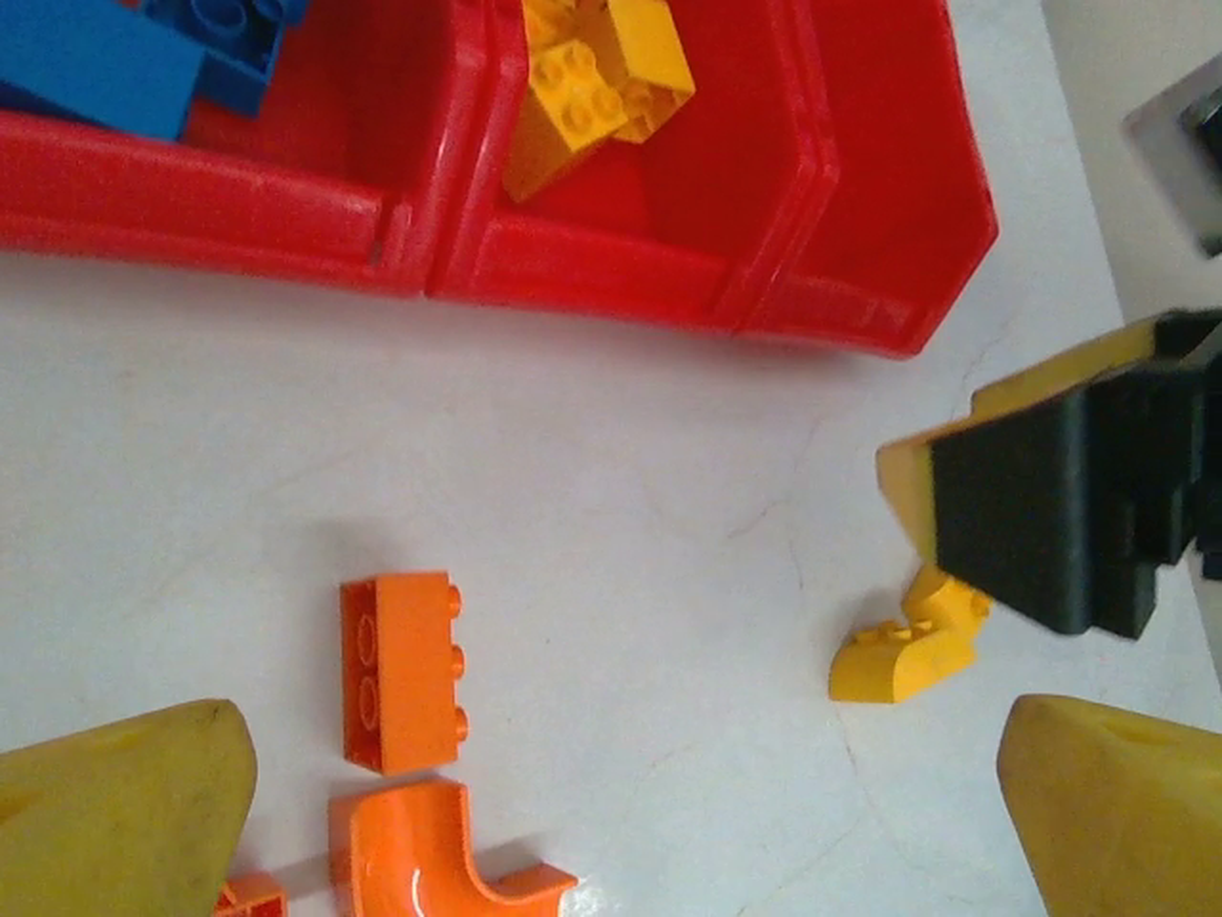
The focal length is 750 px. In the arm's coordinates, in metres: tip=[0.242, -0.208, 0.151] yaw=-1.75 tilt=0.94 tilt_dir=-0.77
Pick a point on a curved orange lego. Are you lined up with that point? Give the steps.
Curved orange lego: pixel (442, 870)
Going straight down, the gripper lands at: (316, 709)
Error right in the image ≈ 0.033 m
Error up in the image ≈ -0.041 m
Image right, in the arm's axes = (cos(yaw), sin(yaw)) = (cos(-1.75), sin(-1.75)) = (-0.178, -0.984)
Image up, in the arm's axes = (-sin(yaw), cos(yaw)) = (0.984, -0.178)
Move = error right × image right + error up × image up = 0.033 × (-0.178, -0.984) + (-0.041) × (0.984, -0.178) = (-0.046, -0.025) m
Target = tip + move = (0.242, -0.208) + (-0.046, -0.025) = (0.196, -0.233) m
Distance to move = √((-0.046)² + (-0.025)²) = 0.052 m
Lined up (within 0.02 m)? 0.052 ≥ 0.02, so no
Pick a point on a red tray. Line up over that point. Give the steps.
Red tray: pixel (841, 230)
Going straight down, the gripper lands at: (316, 709)
Error right in the image ≈ 0.224 m
Error up in the image ≈ 0.217 m
Image right, in the arm's axes = (cos(yaw), sin(yaw)) = (cos(-1.75), sin(-1.75)) = (-0.178, -0.984)
Image up, in the arm's axes = (-sin(yaw), cos(yaw)) = (0.984, -0.178)
Move = error right × image right + error up × image up = 0.224 × (-0.178, -0.984) + 0.217 × (0.984, -0.178) = (0.174, -0.259) m
Target = tip + move = (0.242, -0.208) + (0.174, -0.259) = (0.416, -0.467) m
Distance to move = √(0.174² + (-0.259)²) = 0.312 m
Already lined up (within 0.02 m)? 0.312 ≥ 0.02, so no
